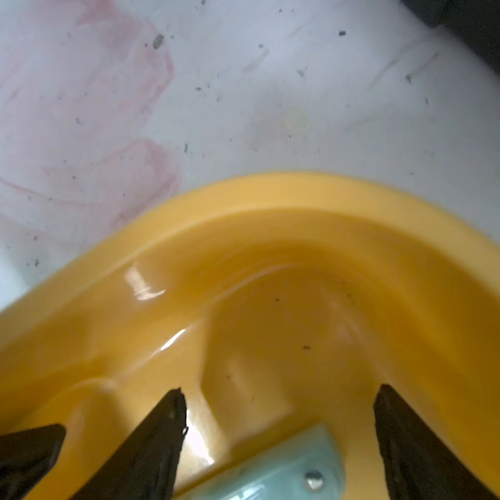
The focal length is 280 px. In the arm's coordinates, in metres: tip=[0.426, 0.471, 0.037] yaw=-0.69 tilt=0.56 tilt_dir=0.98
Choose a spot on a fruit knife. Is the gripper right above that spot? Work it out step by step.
Fruit knife: at (271, 476)
Where the gripper would land: (279, 391)
Gap right in the image ≈ -0.003 m
Gap up in the image ≈ -0.026 m
Image right, in the arm's axes = (cos(yaw), sin(yaw)) = (cos(-0.69), sin(-0.69)) = (0.771, -0.637)
Image up, in the arm's axes = (-sin(yaw), cos(yaw)) = (0.637, 0.771)
Move = gap right × image right + gap up × image up = -0.003 × (0.771, -0.637) + (-0.026) × (0.637, 0.771) = (-0.019, -0.018) m
Target = tip + move = (0.426, 0.471) + (-0.019, -0.018) = (0.407, 0.453) m
Distance to move = √((-0.019)² + (-0.018)²) = 0.026 m
Lined up (within 0.02 m)? 0.026 ≥ 0.02, so no
